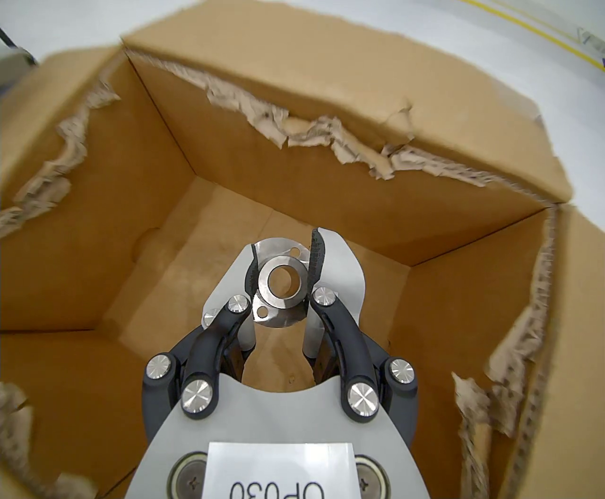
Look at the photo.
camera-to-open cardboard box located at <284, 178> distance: 0.211 metres
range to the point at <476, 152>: 0.120 metres
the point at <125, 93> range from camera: 0.162 metres
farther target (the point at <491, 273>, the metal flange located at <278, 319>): the point at <491, 273>
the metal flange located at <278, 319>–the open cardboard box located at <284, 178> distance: 0.140 metres
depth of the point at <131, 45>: 0.149 metres
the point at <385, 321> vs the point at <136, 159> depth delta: 0.045 metres
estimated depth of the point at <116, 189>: 0.195 metres
